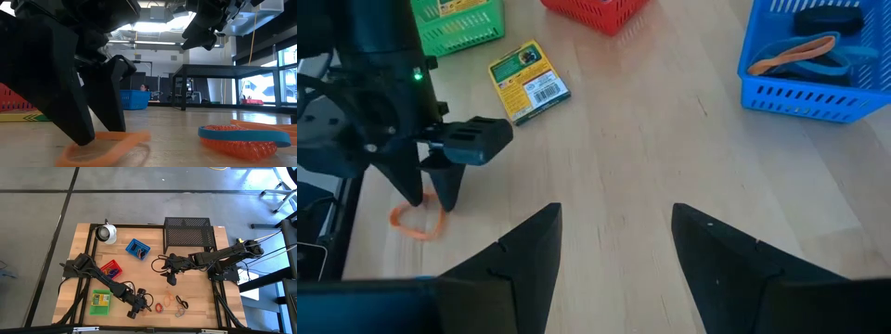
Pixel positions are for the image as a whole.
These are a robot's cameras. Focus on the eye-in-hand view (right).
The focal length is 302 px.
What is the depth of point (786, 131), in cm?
26.9
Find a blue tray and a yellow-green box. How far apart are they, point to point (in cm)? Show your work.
Blue tray: at (816, 56), depth ≈ 26.6 cm
Yellow-green box: at (527, 79), depth ≈ 35.4 cm
Difference across the image ≈ 27.7 cm
Depth difference = 35.4 − 26.6 = 8.8 cm
Total distance = √(difference across the image² + depth difference²) = √(27.7² + 8.8²) = 29.1 cm
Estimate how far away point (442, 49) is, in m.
0.41
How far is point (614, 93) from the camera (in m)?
0.33
